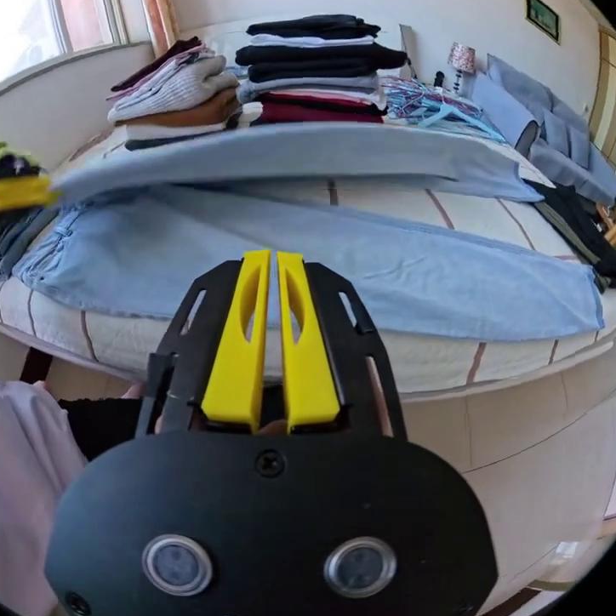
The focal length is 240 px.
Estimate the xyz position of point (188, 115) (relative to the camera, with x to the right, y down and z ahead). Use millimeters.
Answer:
(-324, -542, 476)

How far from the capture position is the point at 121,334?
0.936 feet

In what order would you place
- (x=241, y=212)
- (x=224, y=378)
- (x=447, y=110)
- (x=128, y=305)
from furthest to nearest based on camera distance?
(x=447, y=110)
(x=241, y=212)
(x=128, y=305)
(x=224, y=378)

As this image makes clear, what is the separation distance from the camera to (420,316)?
0.276 metres

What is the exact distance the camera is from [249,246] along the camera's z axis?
30.5 centimetres

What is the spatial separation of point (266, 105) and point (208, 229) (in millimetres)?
455

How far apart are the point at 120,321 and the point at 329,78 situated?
25.69 inches

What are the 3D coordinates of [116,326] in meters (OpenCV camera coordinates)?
(-0.281, 0.033, 0.281)

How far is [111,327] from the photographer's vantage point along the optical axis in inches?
11.10

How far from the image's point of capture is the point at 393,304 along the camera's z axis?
0.921 ft

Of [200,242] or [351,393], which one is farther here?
[200,242]

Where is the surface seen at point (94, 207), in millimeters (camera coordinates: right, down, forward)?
(-422, -195, 321)

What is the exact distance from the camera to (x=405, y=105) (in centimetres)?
65.6

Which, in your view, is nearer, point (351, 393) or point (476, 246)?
point (351, 393)

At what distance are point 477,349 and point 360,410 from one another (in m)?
0.317

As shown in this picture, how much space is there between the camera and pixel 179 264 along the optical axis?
29.2 cm

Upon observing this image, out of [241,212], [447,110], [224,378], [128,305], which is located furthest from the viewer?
[447,110]

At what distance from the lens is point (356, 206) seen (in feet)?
1.215

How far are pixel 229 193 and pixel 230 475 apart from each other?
0.405 m

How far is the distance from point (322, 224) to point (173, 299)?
0.766 feet

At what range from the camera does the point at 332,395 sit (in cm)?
6.8

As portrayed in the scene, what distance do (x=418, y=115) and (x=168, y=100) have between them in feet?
2.765

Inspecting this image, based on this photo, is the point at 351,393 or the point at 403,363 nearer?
the point at 351,393
